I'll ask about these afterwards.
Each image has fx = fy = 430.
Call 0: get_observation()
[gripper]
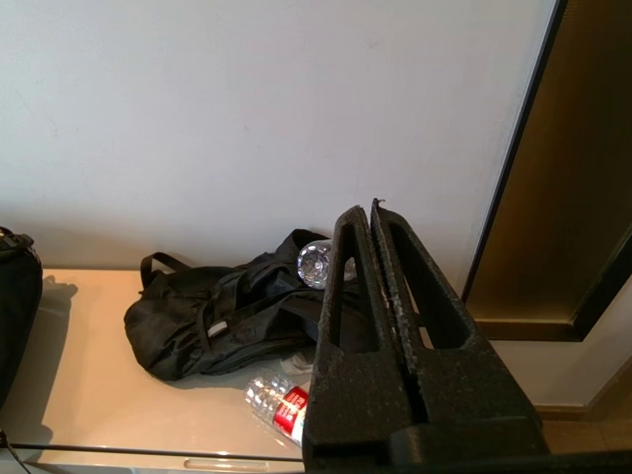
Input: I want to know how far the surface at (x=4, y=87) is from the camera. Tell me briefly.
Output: 0.603 m or so.
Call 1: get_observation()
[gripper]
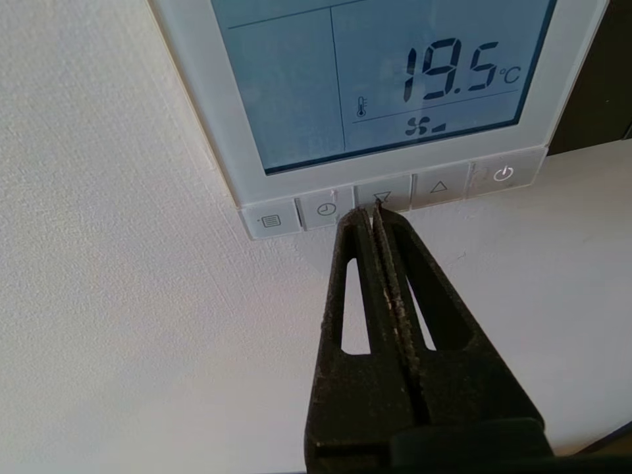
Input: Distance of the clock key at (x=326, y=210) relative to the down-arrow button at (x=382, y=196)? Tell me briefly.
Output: Approximately 0.016 m.
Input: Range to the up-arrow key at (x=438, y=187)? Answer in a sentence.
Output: That's 0.115 m.
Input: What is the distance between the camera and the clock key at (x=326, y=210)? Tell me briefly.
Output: Approximately 0.115 m.
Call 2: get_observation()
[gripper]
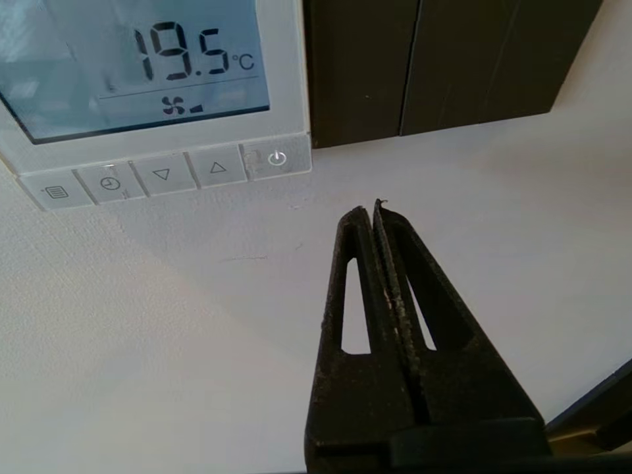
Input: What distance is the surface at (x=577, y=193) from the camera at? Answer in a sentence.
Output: It's 0.211 m away.
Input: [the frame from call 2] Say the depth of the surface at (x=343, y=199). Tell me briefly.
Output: Maybe 0.181 m.
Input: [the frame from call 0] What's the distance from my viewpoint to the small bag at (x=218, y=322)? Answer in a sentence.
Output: The small bag at (x=218, y=322) sits about 0.662 m away.
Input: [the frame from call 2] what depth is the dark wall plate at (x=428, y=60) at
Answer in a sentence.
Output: The depth is 0.122 m.
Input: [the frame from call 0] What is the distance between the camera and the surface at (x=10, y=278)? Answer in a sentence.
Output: I'd estimate 0.683 m.
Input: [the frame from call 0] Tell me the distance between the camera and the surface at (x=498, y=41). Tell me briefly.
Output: Roughly 0.524 m.
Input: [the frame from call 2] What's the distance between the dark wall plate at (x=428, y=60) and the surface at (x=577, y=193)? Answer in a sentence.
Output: My estimate is 0.134 m.
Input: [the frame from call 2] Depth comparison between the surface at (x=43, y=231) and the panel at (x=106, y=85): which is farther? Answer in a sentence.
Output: That would be the surface at (x=43, y=231).
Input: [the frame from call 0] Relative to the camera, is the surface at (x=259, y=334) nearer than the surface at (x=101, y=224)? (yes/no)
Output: yes
